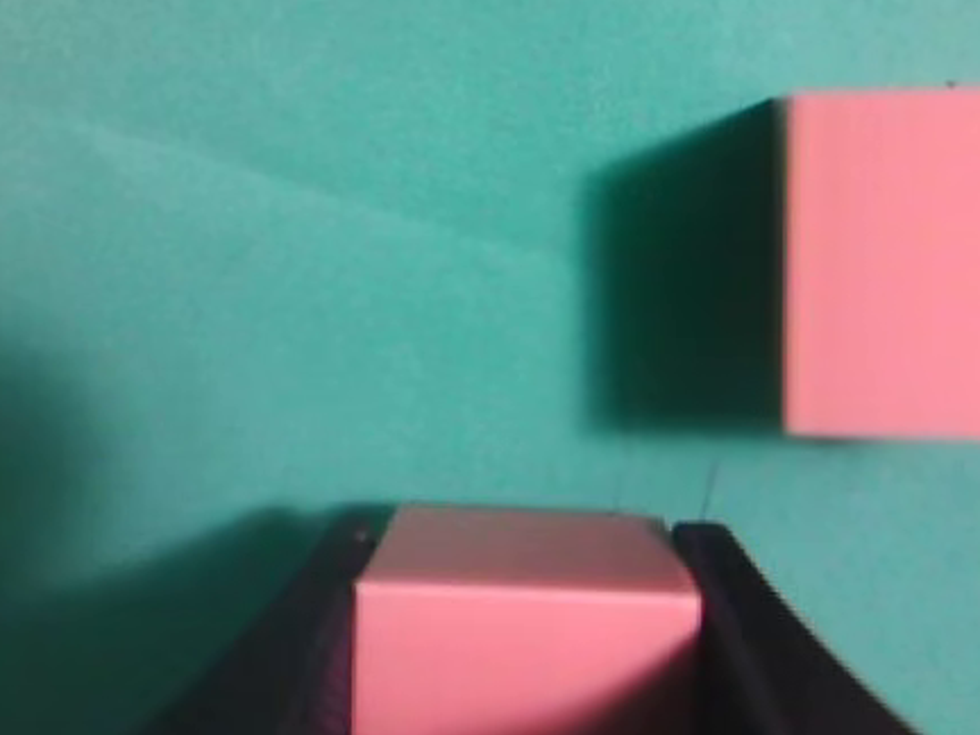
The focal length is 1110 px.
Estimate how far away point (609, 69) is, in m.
0.130
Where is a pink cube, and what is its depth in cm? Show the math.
Pixel: (974, 227)
Edges: (972, 437), (976, 90)
Span in the image = sqrt((976 - 972)^2 + (437 - 90)^2) = 347 px
Physical span ≈ 3.0 cm
Depth = focal length * physical span / span in the image = 1110 * 3.0 / 347 = 9.6 cm
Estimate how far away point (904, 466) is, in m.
0.129
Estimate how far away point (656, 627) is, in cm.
9.9
